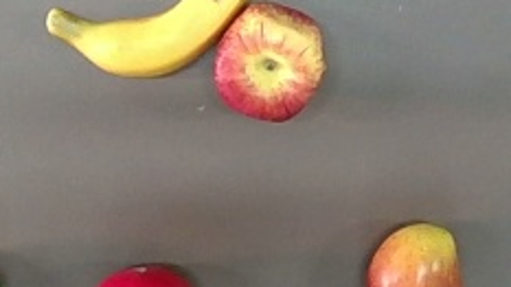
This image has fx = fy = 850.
Input: A hand sweeping in sideways from the left side of the frame would come level with which one first, the red apple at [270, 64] or the banana?
Output: the banana
Input: Which way would a fan aimed from the red apple at the banana push the air, right or left as seen by the camera?
Output: left
